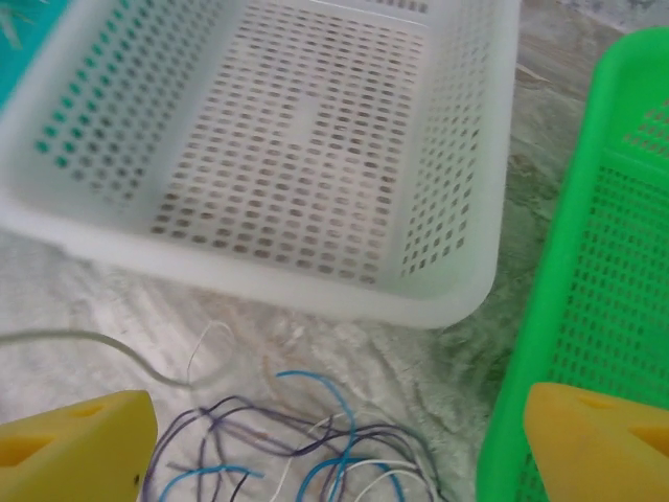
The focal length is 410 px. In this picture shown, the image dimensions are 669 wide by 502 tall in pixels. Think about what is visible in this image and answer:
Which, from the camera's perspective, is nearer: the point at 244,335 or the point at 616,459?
the point at 616,459

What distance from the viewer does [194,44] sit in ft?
1.107

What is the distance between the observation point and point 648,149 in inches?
13.25

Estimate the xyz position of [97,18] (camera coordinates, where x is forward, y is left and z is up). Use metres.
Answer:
(0.247, 0.145, 0.142)

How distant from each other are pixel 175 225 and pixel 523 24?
39.1cm

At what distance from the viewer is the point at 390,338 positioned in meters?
0.287

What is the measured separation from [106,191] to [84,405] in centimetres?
22.5

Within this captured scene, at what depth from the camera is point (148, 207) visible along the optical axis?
0.994 ft

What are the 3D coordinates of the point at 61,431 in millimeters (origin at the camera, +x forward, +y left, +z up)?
(72, 49, -32)

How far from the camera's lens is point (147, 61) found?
291mm

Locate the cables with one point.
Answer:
(309, 449)

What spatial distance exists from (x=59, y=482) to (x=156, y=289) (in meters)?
0.240

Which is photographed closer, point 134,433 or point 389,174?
point 134,433

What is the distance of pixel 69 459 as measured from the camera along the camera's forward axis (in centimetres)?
6.6

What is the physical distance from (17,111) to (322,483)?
273 millimetres

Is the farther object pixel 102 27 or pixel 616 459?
pixel 102 27

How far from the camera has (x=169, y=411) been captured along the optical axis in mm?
261

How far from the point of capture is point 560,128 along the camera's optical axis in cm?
36.5
